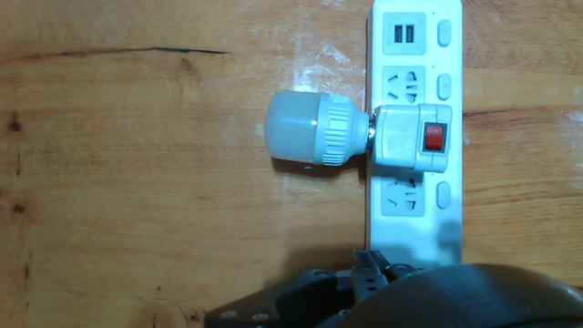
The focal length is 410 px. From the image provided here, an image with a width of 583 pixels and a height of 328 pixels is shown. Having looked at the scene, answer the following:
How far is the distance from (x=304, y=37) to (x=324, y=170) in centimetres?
11.6

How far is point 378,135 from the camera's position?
26.4 centimetres

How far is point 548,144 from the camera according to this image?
0.35 metres

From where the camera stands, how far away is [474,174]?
0.35 m

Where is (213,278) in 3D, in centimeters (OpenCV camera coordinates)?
(-7.2, 9.7, 35.4)

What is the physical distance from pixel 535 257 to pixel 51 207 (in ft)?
1.36

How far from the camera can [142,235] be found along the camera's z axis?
35.6 centimetres

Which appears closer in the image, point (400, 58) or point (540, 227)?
point (400, 58)

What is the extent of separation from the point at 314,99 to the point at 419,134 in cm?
7.0

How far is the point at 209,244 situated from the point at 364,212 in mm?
137

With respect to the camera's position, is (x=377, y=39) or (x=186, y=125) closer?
(x=377, y=39)

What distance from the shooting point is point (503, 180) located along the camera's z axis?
13.72 inches

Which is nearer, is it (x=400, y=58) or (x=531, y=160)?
(x=400, y=58)

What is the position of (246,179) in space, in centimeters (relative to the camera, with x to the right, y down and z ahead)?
(-4.4, 1.2, 35.5)

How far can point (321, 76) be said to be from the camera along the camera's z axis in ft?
1.17

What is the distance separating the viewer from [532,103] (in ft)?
1.14

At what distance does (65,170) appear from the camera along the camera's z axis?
36.0 centimetres

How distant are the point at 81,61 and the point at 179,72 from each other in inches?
3.43

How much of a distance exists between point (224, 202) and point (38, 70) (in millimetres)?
201

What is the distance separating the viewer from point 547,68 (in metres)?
0.35

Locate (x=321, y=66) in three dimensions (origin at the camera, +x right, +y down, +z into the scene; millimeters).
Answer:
(21, -85, 356)
